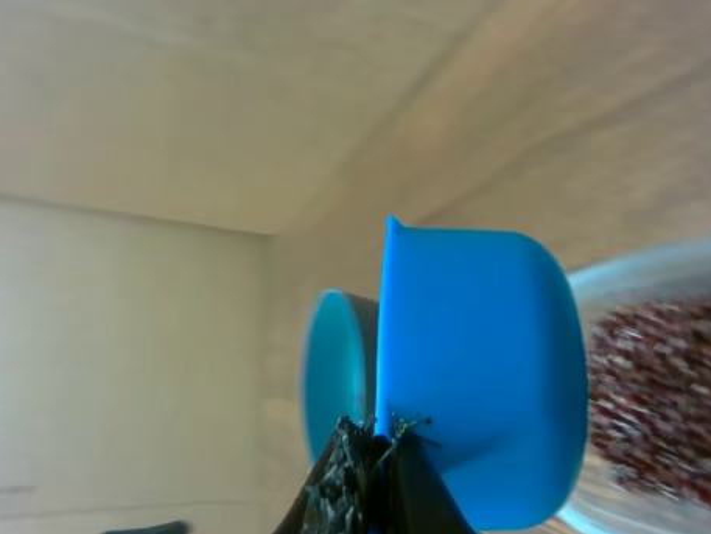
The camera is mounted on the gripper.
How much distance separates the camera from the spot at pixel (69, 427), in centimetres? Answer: about 104.2 cm
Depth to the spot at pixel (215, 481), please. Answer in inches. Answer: about 45.1 in
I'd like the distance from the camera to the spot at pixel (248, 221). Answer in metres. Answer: about 1.114 m
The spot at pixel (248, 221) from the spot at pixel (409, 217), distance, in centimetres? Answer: about 63.2 cm
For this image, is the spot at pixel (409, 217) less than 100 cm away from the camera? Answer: yep
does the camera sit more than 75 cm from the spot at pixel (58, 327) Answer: yep
